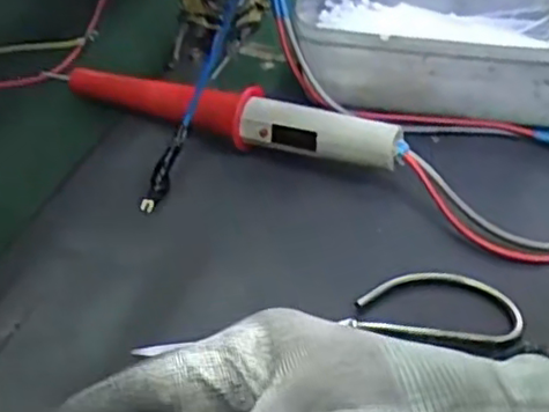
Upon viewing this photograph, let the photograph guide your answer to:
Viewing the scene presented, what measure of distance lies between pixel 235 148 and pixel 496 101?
0.19m

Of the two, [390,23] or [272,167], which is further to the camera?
[390,23]

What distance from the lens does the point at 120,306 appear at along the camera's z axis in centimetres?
43.0

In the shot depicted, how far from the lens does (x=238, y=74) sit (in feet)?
2.04

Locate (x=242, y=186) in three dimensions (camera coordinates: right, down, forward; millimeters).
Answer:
(-22, -13, 504)

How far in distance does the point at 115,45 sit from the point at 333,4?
31.9 centimetres

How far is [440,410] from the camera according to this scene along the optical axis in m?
0.22

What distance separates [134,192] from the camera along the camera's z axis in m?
0.48

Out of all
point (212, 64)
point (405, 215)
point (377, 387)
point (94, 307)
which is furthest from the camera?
point (212, 64)

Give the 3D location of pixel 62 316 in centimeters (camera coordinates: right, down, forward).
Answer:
(-11.8, 6.2, 42.4)

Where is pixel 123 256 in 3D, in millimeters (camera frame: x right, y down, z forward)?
(-90, 30, 449)

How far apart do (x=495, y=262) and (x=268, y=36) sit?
33.2 centimetres

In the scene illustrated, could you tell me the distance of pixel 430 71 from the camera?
1.701ft

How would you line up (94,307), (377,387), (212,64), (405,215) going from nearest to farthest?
(377,387)
(94,307)
(405,215)
(212,64)

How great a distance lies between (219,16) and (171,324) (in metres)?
0.27

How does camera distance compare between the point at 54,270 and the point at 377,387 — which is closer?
the point at 377,387

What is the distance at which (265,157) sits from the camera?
50.8cm

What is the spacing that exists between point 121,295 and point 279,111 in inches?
6.17

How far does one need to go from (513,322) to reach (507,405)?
18.8 centimetres

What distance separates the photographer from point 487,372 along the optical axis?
0.788 ft

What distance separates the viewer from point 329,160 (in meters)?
0.48

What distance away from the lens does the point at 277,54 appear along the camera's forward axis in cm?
60.8
